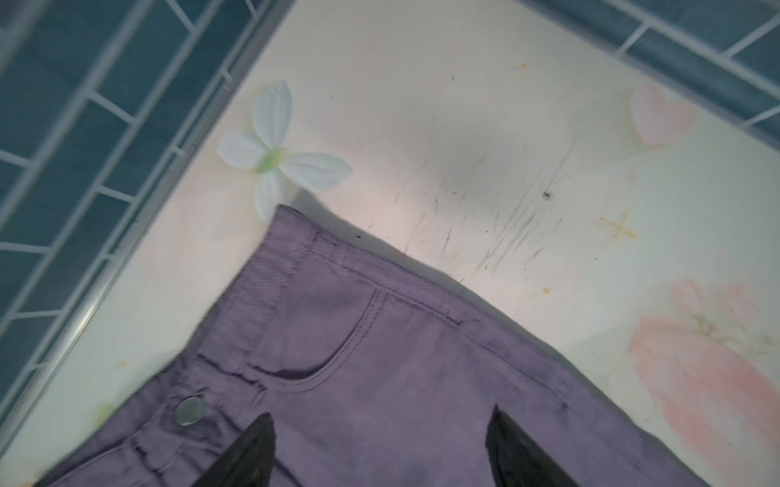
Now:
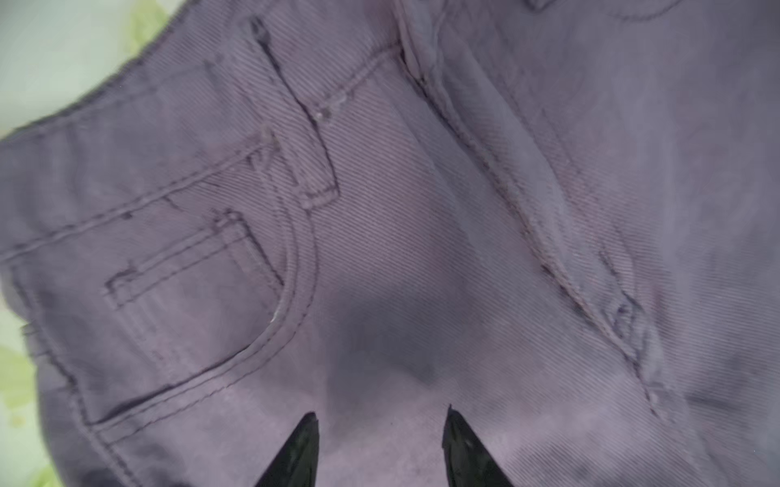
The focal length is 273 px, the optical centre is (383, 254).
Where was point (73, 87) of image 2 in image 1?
[69, 446]
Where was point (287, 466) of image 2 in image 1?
on the gripper
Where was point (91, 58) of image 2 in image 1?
[77, 432]
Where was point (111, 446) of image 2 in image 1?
out of view
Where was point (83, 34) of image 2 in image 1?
[74, 422]
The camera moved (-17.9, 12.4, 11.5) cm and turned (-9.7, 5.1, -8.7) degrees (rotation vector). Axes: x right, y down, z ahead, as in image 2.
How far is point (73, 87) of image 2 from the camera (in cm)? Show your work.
Match in image 1: (69, 446)
Lens distortion: small, but non-square pixels can throw off triangulation
Estimated depth: about 9.9 cm
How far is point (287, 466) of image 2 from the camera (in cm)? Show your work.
Match in image 1: it moves with the camera, so can't triangulate
Estimated depth: about 6.8 cm
